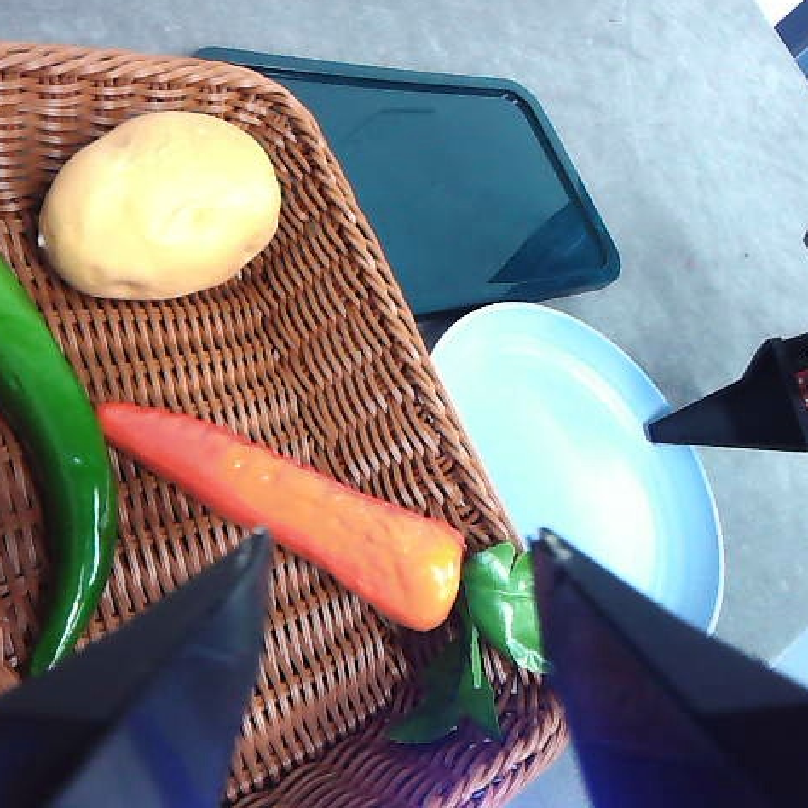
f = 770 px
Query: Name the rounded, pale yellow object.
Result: It is a potato.
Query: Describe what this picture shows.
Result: A robot gripper is over a brown wicker basket holding a potato, a green pepper and an orange carrot with green leaves, with a dark green tray and a light blue plate beside it on a grey surface.
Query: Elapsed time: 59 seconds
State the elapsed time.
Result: 59 seconds
Query: How far is the brown wicker basket at column 358, row 355 from where the fingertips are?
Result: About 20.3 cm
